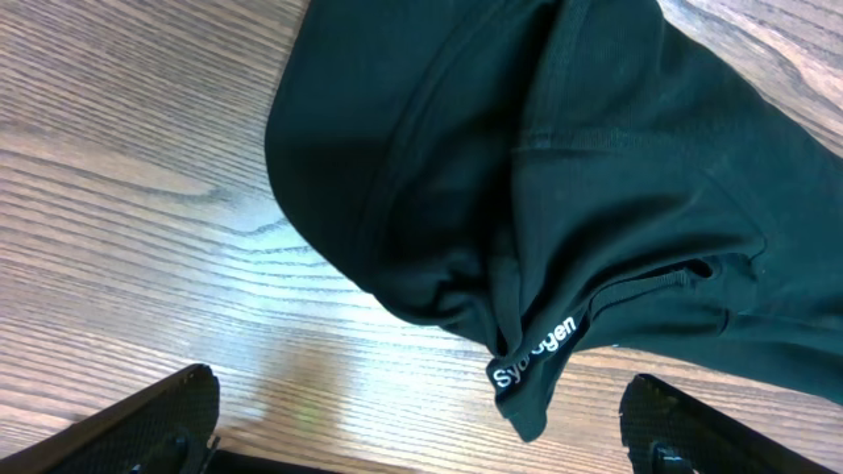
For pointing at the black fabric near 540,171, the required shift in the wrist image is up.
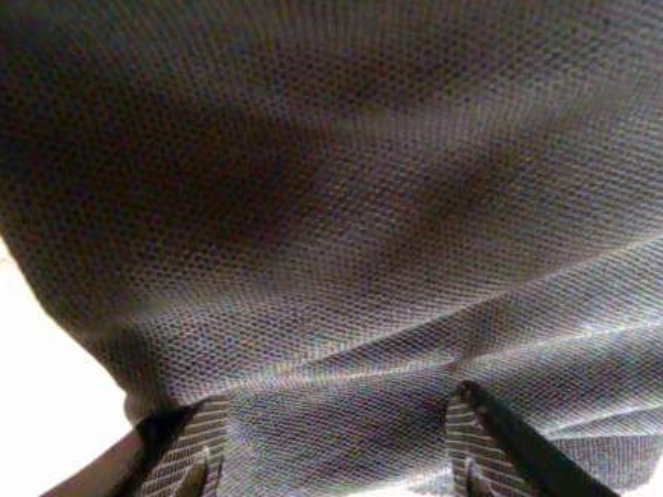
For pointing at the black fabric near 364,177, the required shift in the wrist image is up.
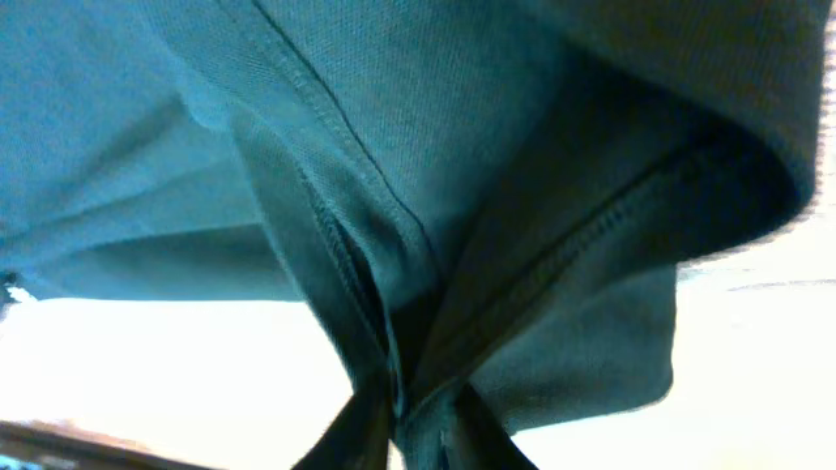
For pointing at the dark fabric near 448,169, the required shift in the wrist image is up.
